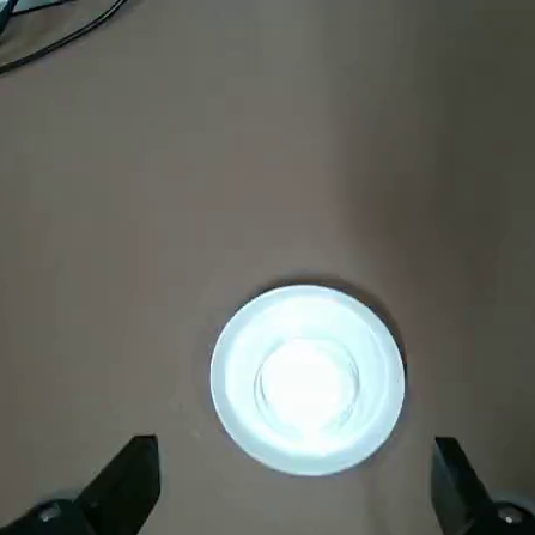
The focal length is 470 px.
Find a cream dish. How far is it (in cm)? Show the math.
Position in the image: (308, 377)
Opposite edges: (211, 380), (403, 380)
Apparent size = 403 - 211 = 192 px
True size: about 18.5 cm
Depth = focal length * true size / apparent size = 470 * 18.5 / 192 = 45.3 cm
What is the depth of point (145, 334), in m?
0.467
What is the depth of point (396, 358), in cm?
43.2
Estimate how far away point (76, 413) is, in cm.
48.5
